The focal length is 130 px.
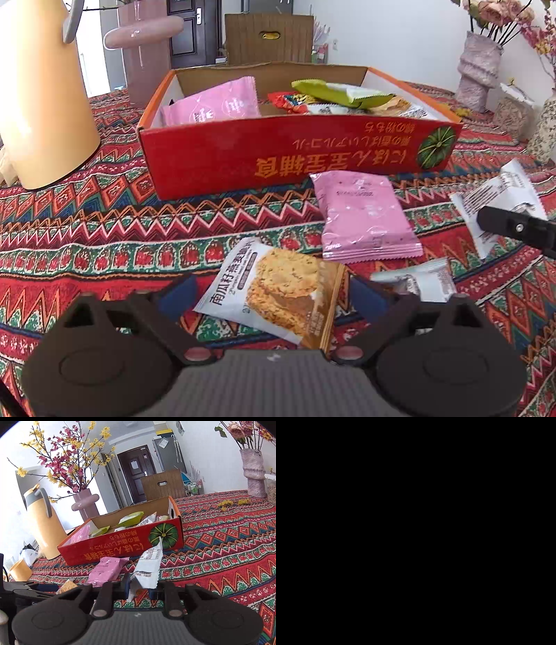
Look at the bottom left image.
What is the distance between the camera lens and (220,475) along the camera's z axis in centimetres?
96.8

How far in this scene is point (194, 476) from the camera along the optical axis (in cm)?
189.8

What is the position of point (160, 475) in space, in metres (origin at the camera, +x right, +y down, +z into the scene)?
(0.213, -0.656, 1.057)

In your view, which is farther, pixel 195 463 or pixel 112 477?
pixel 112 477

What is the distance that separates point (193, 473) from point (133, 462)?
289.8cm

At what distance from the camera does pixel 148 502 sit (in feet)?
1.386

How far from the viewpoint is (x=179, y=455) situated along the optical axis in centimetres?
227.8

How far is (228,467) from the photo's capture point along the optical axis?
2.404 feet

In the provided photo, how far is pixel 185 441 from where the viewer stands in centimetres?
156.1

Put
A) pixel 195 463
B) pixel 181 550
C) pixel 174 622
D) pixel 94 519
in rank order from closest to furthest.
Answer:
1. pixel 174 622
2. pixel 181 550
3. pixel 94 519
4. pixel 195 463

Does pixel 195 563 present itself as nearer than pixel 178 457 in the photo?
Yes

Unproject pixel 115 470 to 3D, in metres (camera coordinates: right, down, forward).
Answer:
(-0.709, -2.381, 3.560)

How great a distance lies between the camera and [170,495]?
1097 millimetres

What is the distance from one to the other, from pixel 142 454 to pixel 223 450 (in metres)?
3.934

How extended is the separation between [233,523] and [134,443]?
4.647m

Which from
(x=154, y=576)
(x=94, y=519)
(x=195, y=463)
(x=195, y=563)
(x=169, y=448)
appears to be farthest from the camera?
(x=169, y=448)

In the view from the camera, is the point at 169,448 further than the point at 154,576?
Yes

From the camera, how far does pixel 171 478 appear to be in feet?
3.383

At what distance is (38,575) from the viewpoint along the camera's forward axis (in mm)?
349

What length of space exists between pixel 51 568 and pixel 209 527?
19.87 inches

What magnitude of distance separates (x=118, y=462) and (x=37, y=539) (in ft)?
14.582

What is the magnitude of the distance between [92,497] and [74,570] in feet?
1.210

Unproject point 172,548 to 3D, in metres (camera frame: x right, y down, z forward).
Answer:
(0.070, 0.007, 0.256)
